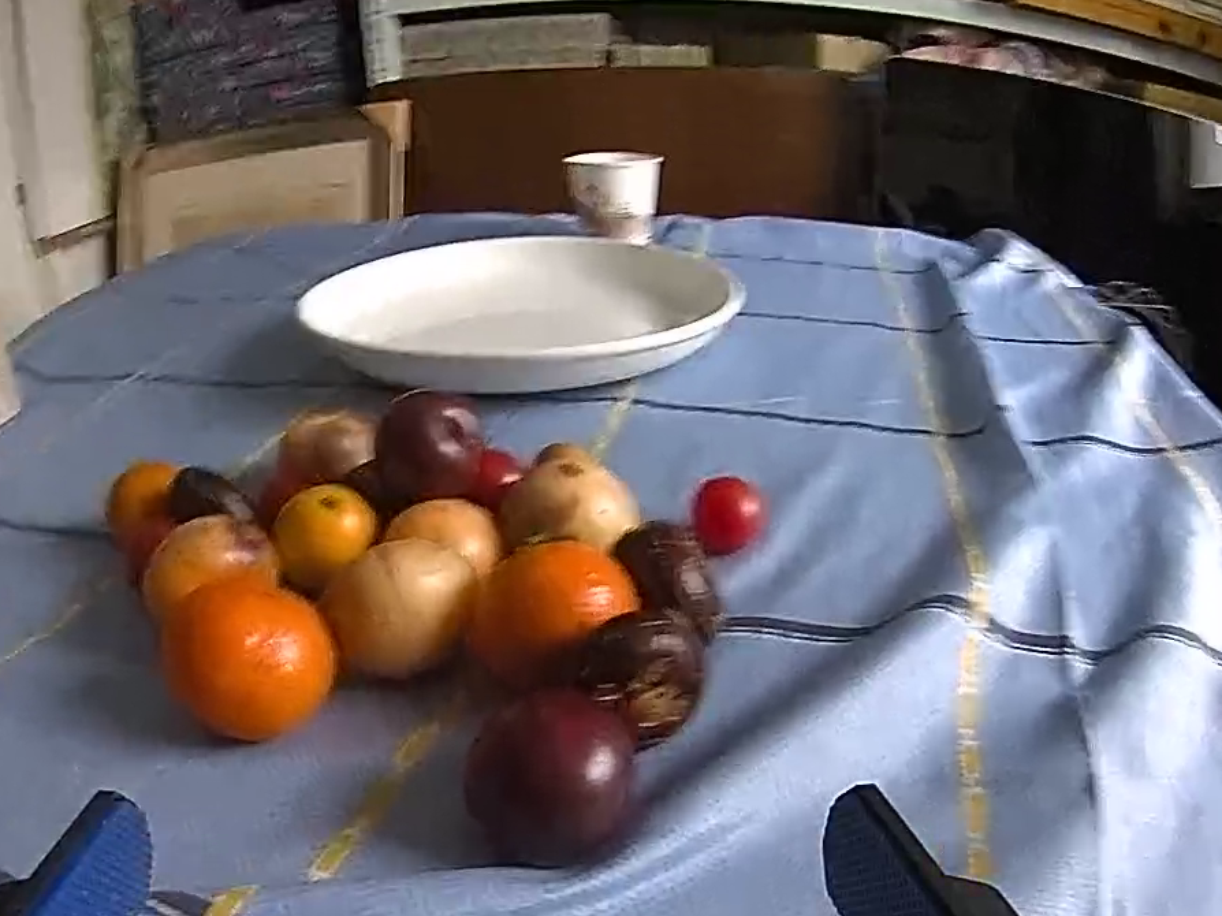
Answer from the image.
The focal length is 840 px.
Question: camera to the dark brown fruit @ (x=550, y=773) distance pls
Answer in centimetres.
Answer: 17 centimetres

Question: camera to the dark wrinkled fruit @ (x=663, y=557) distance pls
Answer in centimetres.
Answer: 24 centimetres

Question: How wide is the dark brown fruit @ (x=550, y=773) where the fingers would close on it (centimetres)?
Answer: 4 centimetres

